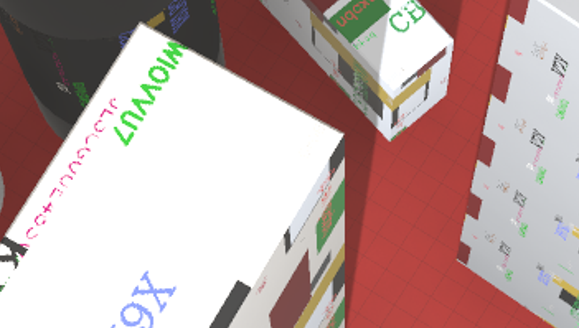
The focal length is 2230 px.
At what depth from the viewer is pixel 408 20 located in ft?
2.665

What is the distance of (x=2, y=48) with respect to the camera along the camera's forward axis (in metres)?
0.886

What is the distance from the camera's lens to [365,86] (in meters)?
0.839

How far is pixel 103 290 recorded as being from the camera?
566mm

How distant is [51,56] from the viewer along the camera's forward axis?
753mm

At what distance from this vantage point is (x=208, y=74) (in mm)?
581

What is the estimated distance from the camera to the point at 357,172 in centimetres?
86.9

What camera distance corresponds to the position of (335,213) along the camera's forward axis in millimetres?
640

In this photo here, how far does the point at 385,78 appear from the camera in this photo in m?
0.807
